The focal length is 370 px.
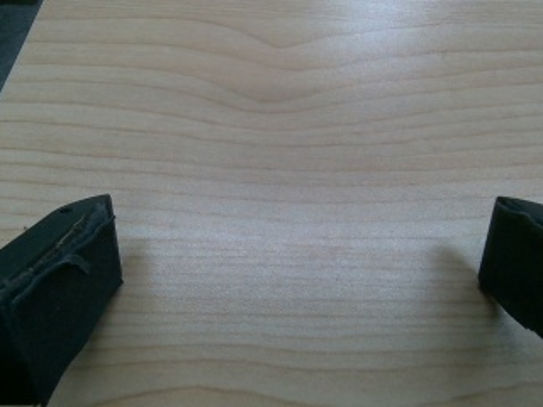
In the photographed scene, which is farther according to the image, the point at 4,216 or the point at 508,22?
the point at 508,22

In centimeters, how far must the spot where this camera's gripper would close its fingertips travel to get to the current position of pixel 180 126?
4.4

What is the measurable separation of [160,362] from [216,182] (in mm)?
49

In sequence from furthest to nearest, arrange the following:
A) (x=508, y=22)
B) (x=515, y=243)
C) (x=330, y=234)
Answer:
(x=508, y=22) → (x=330, y=234) → (x=515, y=243)

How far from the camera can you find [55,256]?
0.205 feet

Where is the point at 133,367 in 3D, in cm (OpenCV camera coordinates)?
(-3.3, 3.9, 8.6)

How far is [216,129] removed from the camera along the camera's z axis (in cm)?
11.4

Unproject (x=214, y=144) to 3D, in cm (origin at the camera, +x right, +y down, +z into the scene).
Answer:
(-1.7, -1.8, 11.2)

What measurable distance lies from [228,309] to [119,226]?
38 mm

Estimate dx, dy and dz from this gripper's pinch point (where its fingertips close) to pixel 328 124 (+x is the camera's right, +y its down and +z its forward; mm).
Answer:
(11, -27, 4)

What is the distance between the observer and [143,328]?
3.53 inches

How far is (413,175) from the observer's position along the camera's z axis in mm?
108

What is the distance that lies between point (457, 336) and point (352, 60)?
3.58 inches

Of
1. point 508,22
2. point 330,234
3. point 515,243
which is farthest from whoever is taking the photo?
point 508,22

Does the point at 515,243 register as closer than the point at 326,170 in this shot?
Yes

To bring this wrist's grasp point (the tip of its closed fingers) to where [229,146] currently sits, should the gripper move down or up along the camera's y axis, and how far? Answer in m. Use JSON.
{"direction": "up", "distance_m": 0.019}

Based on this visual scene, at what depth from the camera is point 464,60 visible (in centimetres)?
12.8

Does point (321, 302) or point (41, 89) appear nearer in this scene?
point (321, 302)

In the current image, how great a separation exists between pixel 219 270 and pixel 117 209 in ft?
0.113

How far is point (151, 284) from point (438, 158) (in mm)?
89

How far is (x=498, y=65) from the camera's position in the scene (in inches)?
4.99

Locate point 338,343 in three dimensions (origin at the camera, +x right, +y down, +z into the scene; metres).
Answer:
(0.016, 0.034, 0.089)

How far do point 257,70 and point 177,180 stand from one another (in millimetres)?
48

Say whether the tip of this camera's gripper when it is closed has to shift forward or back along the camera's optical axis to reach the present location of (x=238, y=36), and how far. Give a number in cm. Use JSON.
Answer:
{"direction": "forward", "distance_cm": 1.9}

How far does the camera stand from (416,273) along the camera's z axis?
0.096 meters

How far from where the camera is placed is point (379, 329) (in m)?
0.090

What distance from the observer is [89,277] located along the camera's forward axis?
7.2 centimetres
